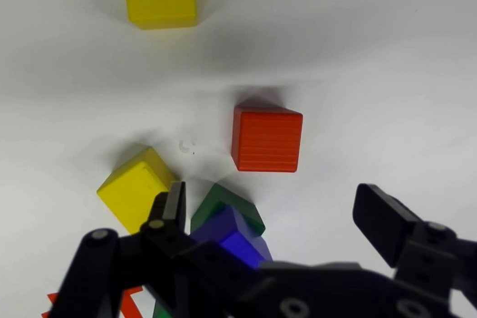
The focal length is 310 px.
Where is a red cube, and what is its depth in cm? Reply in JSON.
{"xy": [267, 129], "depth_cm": 24.8}
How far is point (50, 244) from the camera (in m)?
0.32
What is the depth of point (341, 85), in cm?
29.0
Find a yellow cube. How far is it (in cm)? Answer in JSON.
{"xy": [160, 10], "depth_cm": 22.2}
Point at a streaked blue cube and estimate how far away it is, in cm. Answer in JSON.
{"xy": [226, 230], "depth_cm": 22.4}
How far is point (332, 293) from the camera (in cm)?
7.8
